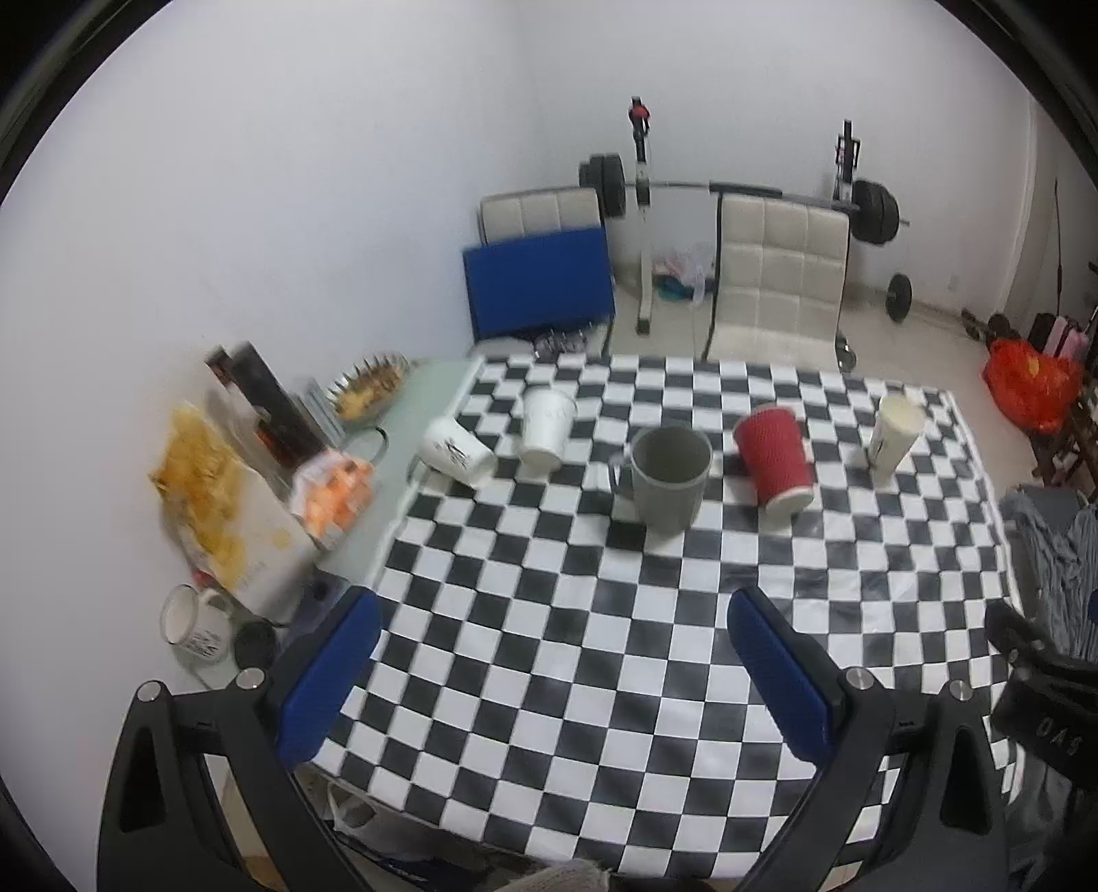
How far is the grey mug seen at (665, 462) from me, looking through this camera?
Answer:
44.1 cm
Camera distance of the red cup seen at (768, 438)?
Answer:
42.3 cm
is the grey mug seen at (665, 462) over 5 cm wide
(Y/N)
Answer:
Y
